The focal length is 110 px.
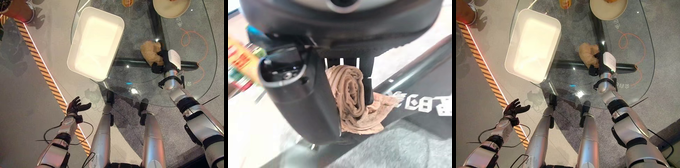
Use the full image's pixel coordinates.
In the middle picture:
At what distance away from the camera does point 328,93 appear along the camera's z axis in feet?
0.24

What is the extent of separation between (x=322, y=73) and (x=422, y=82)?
158mm

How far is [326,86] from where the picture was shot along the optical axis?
2.81 inches

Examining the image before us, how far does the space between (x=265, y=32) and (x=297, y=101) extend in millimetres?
37

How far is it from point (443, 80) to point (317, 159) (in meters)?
0.22

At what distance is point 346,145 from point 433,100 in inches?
4.85

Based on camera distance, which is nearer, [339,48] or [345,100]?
[339,48]

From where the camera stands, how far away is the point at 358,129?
10.8 cm

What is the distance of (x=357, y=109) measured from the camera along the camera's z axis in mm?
104

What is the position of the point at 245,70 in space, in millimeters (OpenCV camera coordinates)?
(-310, -54, 351)

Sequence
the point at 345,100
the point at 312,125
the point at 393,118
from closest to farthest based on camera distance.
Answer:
the point at 312,125, the point at 345,100, the point at 393,118

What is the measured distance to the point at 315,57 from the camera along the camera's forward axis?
6.2cm

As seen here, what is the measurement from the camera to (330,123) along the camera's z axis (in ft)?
0.26

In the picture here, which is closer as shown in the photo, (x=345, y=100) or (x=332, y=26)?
(x=332, y=26)

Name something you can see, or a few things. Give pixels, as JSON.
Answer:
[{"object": "cloth", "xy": [351, 99]}]

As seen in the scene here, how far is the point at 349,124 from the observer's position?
0.348 feet

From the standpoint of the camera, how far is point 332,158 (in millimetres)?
159

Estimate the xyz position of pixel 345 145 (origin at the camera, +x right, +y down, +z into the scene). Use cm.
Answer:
(0.8, 8.4, 15.3)
